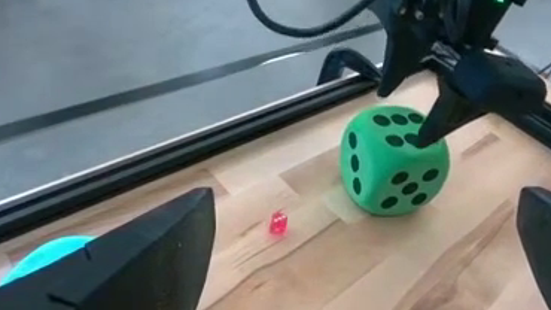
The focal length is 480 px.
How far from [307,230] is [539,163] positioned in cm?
32.9

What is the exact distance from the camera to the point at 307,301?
1.264 feet

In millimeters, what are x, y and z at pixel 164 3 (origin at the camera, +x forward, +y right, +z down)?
(2478, -559, -772)

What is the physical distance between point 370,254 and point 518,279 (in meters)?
0.143

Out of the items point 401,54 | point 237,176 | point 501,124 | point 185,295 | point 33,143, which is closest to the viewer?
point 185,295

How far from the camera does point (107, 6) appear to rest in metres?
2.367

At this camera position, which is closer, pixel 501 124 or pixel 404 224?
pixel 404 224

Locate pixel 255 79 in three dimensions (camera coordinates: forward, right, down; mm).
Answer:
(2098, -83, -327)

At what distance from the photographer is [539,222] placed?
0.094 m

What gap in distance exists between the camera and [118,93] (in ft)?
6.176

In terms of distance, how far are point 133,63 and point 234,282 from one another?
181.8cm

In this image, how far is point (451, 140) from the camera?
573mm

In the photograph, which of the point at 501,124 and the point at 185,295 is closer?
the point at 185,295

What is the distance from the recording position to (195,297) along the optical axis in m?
0.099

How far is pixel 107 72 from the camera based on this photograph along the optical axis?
197.9 cm

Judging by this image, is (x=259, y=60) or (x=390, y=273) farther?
(x=259, y=60)

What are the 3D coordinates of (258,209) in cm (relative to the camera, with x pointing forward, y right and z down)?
(44.7, -1.4, 4.9)

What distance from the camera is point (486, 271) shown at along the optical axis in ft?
1.415

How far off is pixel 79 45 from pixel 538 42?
2620 mm

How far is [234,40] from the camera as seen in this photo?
232.7 cm

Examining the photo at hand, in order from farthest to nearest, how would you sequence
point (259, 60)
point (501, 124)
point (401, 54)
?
point (259, 60) > point (501, 124) > point (401, 54)

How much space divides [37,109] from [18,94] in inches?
4.55

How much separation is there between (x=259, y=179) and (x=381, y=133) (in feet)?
0.417
